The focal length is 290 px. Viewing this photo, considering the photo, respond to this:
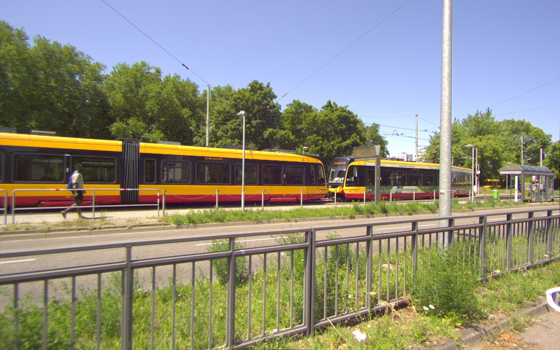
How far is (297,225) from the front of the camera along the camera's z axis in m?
10.1

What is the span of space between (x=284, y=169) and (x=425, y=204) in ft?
28.3

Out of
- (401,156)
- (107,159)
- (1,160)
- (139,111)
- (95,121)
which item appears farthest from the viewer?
(139,111)

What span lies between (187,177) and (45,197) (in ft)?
20.7

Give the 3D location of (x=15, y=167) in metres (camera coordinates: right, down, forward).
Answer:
(-12.87, -0.43, 13.85)

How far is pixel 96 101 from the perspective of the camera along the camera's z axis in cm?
5242

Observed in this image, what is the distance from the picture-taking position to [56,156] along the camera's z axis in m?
15.1

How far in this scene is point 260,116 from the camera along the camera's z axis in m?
41.2

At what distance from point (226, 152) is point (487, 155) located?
7651cm

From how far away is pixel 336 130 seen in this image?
58012mm

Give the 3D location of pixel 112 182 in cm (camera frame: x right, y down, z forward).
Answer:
(-838, 25, 1421)

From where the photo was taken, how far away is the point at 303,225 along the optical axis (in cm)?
1012

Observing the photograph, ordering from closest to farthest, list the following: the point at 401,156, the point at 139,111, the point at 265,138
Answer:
the point at 401,156 < the point at 265,138 < the point at 139,111

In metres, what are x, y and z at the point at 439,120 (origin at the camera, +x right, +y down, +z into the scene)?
(2.47, -0.86, 4.50)

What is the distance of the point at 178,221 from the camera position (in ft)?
31.7

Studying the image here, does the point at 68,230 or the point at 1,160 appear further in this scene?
the point at 1,160

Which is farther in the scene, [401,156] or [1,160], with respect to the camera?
[401,156]

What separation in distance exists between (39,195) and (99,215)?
5.80 meters

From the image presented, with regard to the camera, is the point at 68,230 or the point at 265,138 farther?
the point at 265,138

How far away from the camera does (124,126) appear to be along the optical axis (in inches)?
1890

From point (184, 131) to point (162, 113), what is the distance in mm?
9650

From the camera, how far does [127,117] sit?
159 feet

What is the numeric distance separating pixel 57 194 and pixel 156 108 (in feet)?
133
